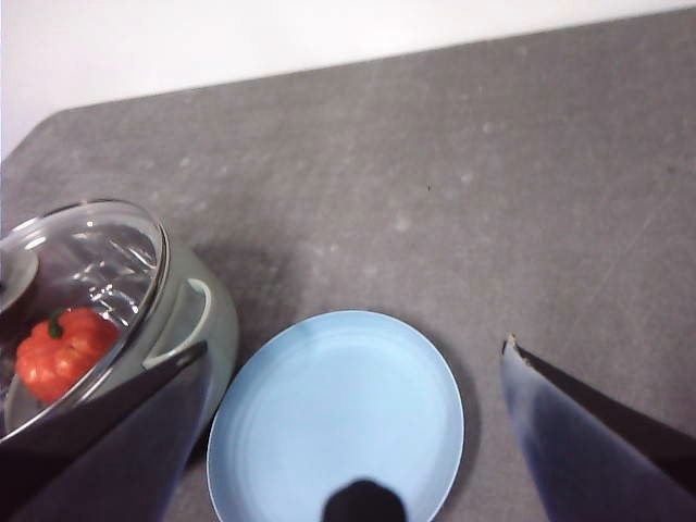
Operator: Report the point-to-point distance between pixel (451,208) and pixel (606,373).
a: 98.5 centimetres
b: 21.5 centimetres
c: 211.1 centimetres
d: 46.0 centimetres
Robot: b: 21.5 centimetres
Operator: Check the photo: how much farther is pixel (426,159) than pixel (606,373)?
a: 20.2 centimetres
b: 31.3 centimetres
Robot: a: 20.2 centimetres
Operator: How much more distant from the viewpoint is pixel (193,90) than pixel (639,85)?
a: 66.3 centimetres
b: 31.7 centimetres
Robot: b: 31.7 centimetres
Operator: What's nearer the camera in this picture, pixel (424,491) or pixel (451,208)?
a: pixel (451,208)
b: pixel (424,491)
Robot: b: pixel (424,491)
Operator: Find the real distance, not the image one, between pixel (424,491) and pixel (249,326).
a: 23.0 centimetres
b: 41.8 centimetres
Robot: a: 23.0 centimetres
